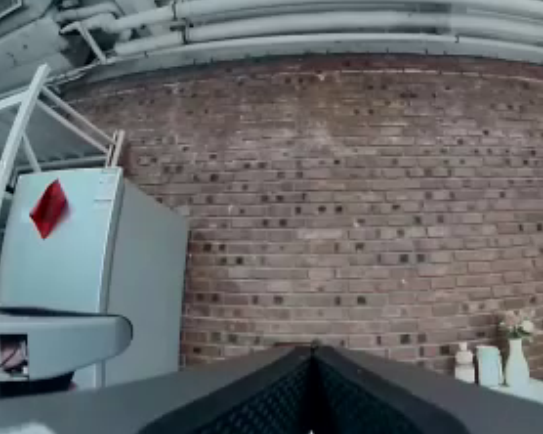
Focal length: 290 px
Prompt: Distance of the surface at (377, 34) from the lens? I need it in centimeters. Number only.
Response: 134.1

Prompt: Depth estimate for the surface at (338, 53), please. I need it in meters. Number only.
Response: 1.557

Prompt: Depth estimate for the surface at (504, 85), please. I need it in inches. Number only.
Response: 51.0

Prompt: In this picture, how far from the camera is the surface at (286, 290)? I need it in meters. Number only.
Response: 1.279

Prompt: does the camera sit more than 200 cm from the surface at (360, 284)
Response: Nope

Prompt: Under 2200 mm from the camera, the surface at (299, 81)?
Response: Yep

